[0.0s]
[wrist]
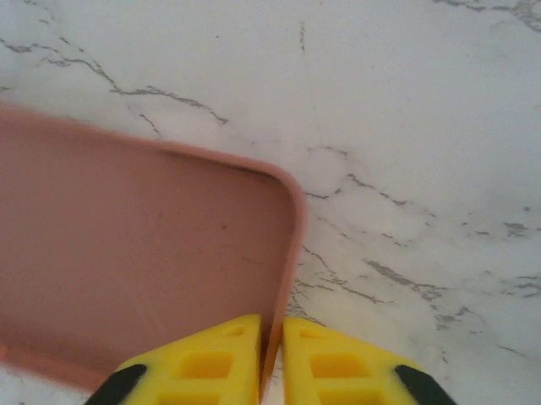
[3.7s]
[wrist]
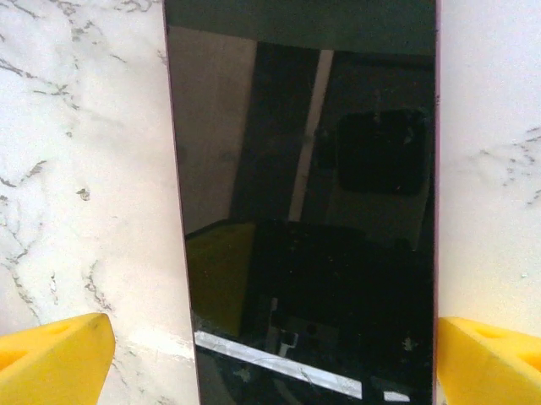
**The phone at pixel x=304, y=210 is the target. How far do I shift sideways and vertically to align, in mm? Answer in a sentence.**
In the plane normal to the approach direction, the tool must move to align with the phone at pixel x=304, y=210 by 8 mm right and 34 mm up.

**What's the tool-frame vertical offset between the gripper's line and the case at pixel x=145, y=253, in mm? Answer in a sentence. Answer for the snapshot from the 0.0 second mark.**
Looking through the wrist camera, the vertical separation between the gripper's forward line and the case at pixel x=145, y=253 is 18 mm up.

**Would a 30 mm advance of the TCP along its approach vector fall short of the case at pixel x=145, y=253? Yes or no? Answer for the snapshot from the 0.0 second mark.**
no

